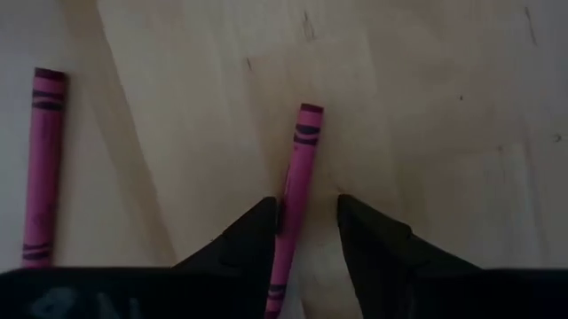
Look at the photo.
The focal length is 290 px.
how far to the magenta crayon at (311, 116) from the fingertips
My estimate: 37 millimeters.
